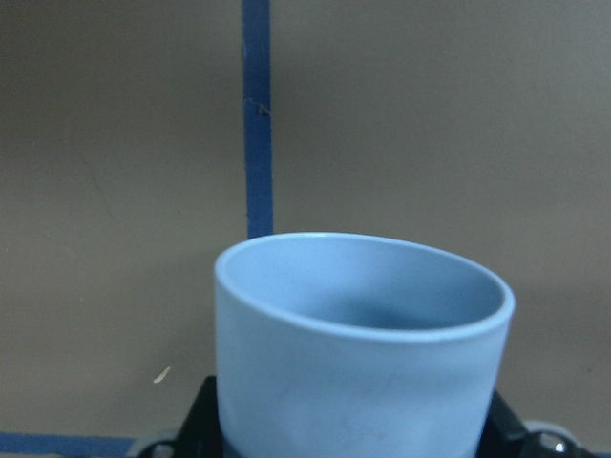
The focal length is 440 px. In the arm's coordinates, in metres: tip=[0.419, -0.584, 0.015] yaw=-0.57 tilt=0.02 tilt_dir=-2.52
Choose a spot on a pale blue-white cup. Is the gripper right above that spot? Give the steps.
Pale blue-white cup: pixel (361, 343)
Where the gripper would land: (340, 389)
Error right in the picture ≈ 0.004 m
Error up in the picture ≈ 0.033 m
Picture right, in the arm's axes = (cos(yaw), sin(yaw)) = (cos(-0.57), sin(-0.57)) = (0.842, -0.540)
Picture up, in the arm's axes = (-sin(yaw), cos(yaw)) = (0.540, 0.842)
Move = error right × picture right + error up × picture up = 0.004 × (0.842, -0.540) + 0.033 × (0.540, 0.842) = (0.021, 0.026) m
Goal = tip + move = (0.419, -0.584) + (0.021, 0.026) = (0.440, -0.558) m
Distance to move = √(0.021² + 0.026²) = 0.033 m
Lined up (within 0.02 m)? 0.033 ≥ 0.02, so no
